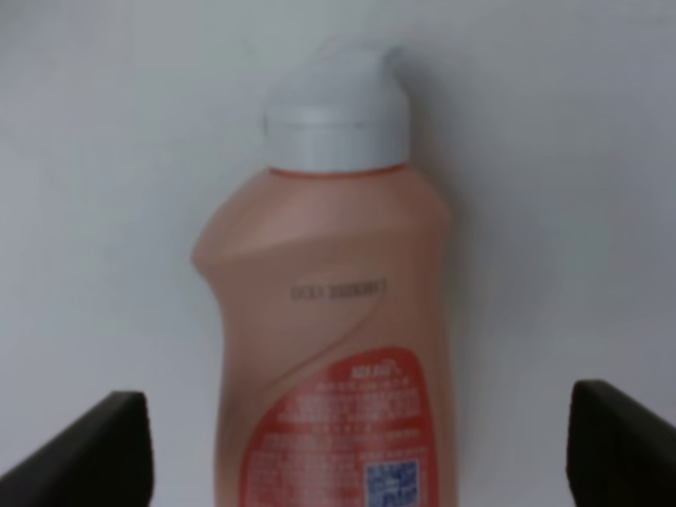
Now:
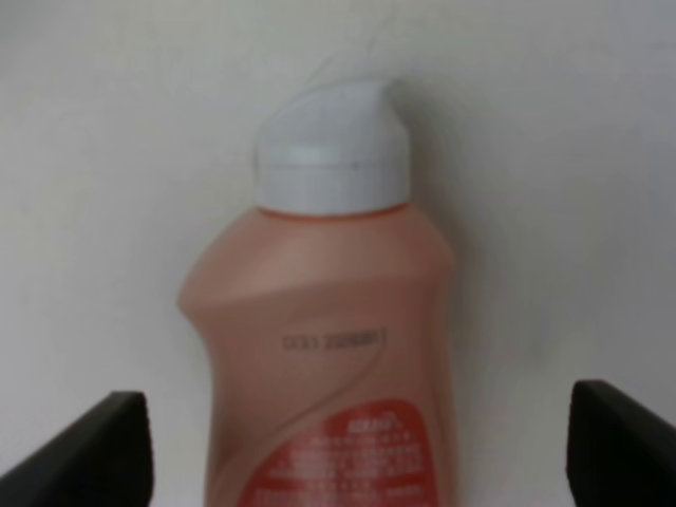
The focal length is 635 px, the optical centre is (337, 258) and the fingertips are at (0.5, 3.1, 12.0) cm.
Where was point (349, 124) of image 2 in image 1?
[351, 87]
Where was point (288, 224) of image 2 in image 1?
[296, 182]
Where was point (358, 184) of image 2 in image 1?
[360, 143]
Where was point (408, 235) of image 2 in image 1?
[407, 192]
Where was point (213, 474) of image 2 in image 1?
[224, 423]
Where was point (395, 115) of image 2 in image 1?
[395, 81]
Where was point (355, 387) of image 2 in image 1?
[357, 334]
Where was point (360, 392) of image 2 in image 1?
[362, 339]
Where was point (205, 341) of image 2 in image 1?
[217, 295]
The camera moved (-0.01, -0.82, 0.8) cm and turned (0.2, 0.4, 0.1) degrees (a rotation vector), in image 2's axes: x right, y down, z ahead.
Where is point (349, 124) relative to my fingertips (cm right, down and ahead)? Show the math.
In image 1: (351, 87)
Lens distortion: small
Corrected for the turn = (351, 87) rotated by (-0.2, -0.4, -0.1) degrees = (346, 89)
Disparity in y = 89 - 124 = -35 px
Pixels from centre = 89 - 258 = -169 px
Depth = (focal length × move down - pixels from centre × move ahead) / disparity = (635 × (-0.82) - (-169) × 0.8) / (-35) = (-520.7 - (-135.2)) / (-35) = -385.5 / (-35) = 11.0 cm
Right of the camera = (x - centre x) × depth / focal length = (349 - 337) × 11.0 / 635 = 0.2 cm
Down from the camera = (y - centre y) × depth / focal length = (124 - 258) × 11.0 / 635 = -2.3 cm
Offset = (right, down, depth) - fingertips = (0.2, -2.3, 11.0) - (0.5, 3.1, 12.0) = (-0.3, -5.4, -1.0) cm
Between the fingers? no
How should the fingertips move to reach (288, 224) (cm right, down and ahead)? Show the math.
In image 1: (296, 182)
Lens distortion: small
Corrected for the turn = (296, 182) rotated by (-0.2, -0.4, -0.1) degrees = (291, 184)
Disparity in y = 184 - 224 = -40 px
Pixels from centre = 184 - 258 = -74 px
Depth = (focal length × move down - pixels from centre × move ahead) / disparity = (635 × (-0.82) - (-74) × 0.8) / (-40) = (-520.7 - (-59.2)) / (-40) = -461.5 / (-40) = 11.5 cm
Right of the camera = (x - centre x) × depth / focal length = (288 - 337) × 11.5 / 635 = -0.9 cm
Down from the camera = (y - centre y) × depth / focal length = (224 - 258) × 11.5 / 635 = -0.6 cm
Offset = (right, down, depth) - fingertips = (-0.9, -0.6, 11.5) - (0.5, 3.1, 12.0) = (-1.4, -3.7, -0.5) cm
Between the fingers? no
